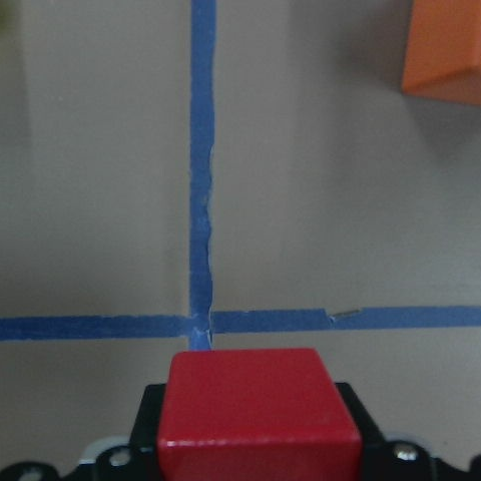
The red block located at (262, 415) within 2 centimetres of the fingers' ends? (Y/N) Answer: N
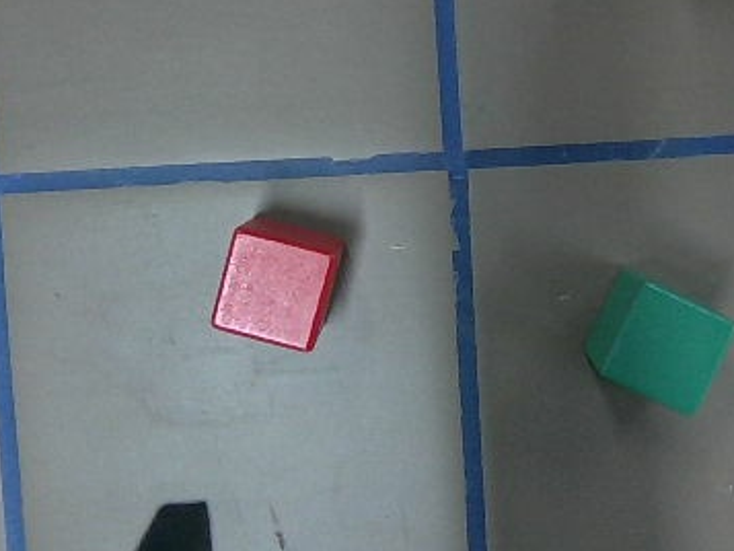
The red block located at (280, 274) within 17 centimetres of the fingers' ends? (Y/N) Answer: N
